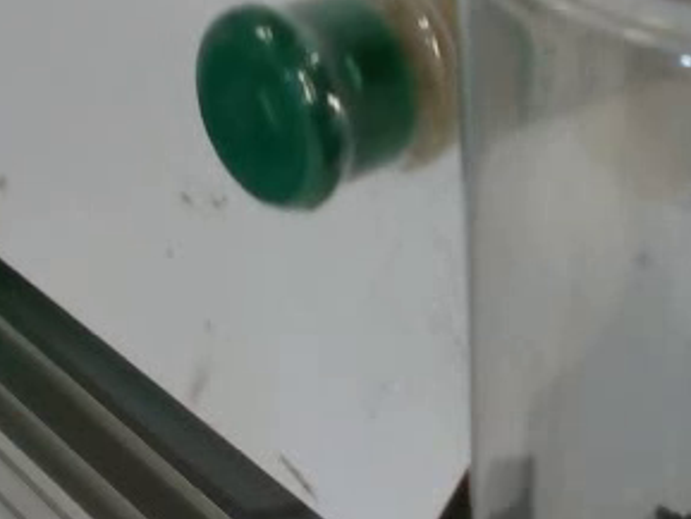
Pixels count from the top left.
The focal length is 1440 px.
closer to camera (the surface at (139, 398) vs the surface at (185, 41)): The surface at (185, 41)
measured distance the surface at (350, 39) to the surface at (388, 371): 199 mm
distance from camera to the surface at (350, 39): 251 mm
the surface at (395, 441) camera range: 447 mm
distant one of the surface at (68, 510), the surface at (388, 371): The surface at (68, 510)
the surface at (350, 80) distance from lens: 248 mm
